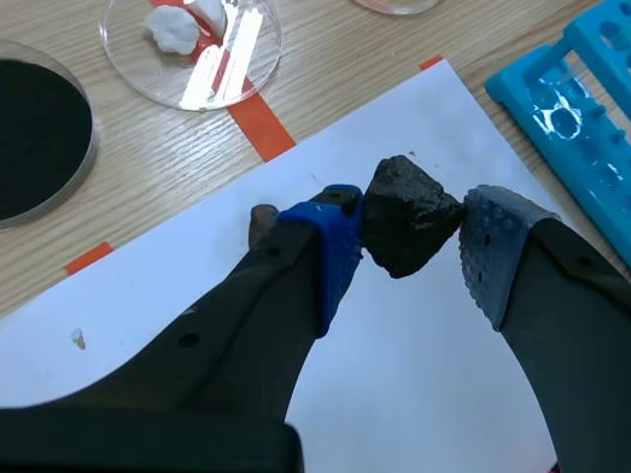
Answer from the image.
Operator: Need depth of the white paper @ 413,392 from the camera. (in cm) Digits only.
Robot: 22.9
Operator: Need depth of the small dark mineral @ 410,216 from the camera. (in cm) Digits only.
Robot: 12.9
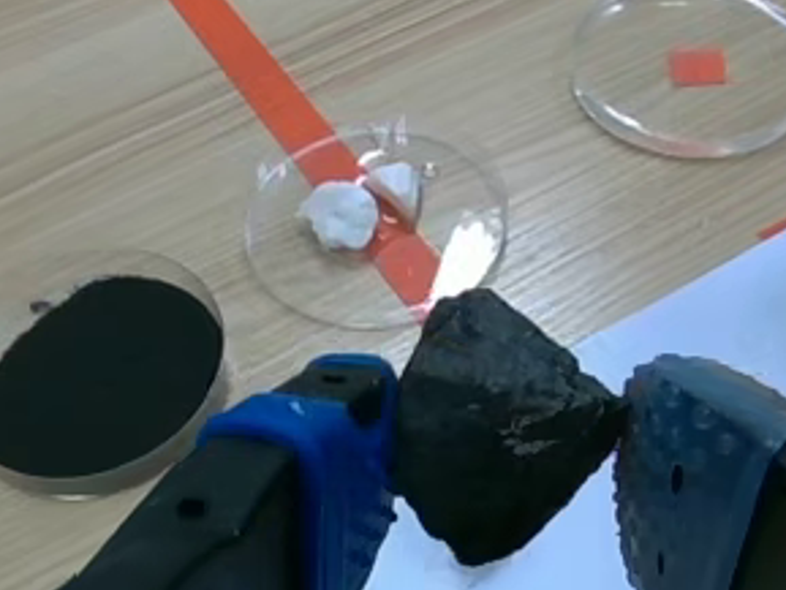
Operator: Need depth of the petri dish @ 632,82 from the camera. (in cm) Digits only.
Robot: 40.6
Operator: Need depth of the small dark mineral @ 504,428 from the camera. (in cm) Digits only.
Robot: 12.6
